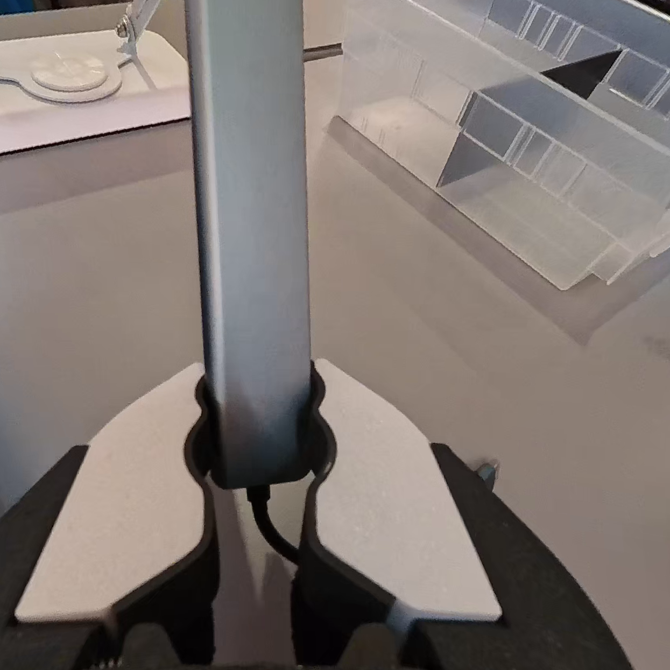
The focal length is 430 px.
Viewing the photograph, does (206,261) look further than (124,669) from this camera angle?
Yes

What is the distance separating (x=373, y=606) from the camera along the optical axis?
6.1 cm

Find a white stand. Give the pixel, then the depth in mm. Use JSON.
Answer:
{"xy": [51, 103], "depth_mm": 358}

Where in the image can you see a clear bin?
(560, 125)

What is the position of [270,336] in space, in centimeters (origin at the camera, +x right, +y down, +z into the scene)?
(-1.8, 0.1, 11.2)

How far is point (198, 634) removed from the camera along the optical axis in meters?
0.154

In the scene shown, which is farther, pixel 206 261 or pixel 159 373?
pixel 159 373

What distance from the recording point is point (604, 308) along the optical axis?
0.357 meters

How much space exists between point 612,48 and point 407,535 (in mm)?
524

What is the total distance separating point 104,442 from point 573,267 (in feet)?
1.122

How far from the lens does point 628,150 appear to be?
0.961ft

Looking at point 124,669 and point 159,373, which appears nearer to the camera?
point 124,669

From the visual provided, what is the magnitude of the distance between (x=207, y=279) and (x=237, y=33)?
2.22 inches

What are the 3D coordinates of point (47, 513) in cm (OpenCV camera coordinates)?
(-5.1, 3.2, 6.5)

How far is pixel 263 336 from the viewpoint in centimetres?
11.1

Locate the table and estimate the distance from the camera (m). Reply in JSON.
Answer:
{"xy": [448, 416], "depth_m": 0.260}

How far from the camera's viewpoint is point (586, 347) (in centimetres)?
32.6

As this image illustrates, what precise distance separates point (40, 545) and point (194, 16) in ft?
0.387

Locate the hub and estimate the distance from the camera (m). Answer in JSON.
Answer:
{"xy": [247, 198], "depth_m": 0.111}

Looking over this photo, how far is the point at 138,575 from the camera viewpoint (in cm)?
5.7

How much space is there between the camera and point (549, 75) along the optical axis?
403 millimetres
